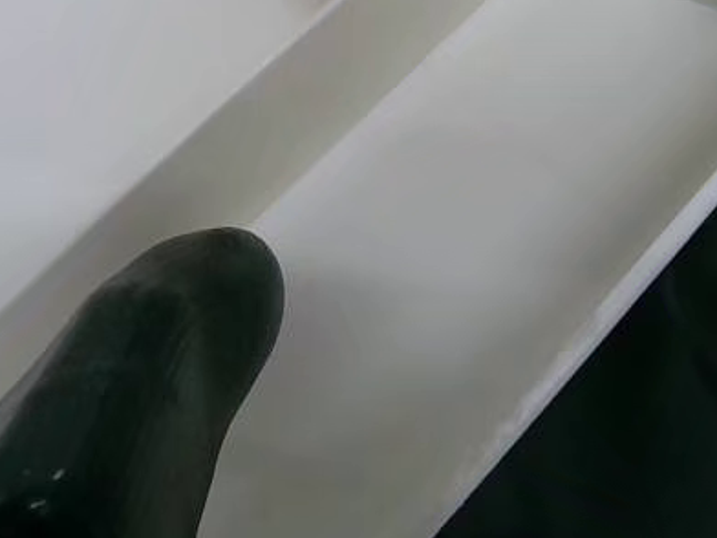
Q: i need the depth for the rim wall at pixel <615, 295>
A: 9.4 cm
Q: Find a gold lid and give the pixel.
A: gold lid not found
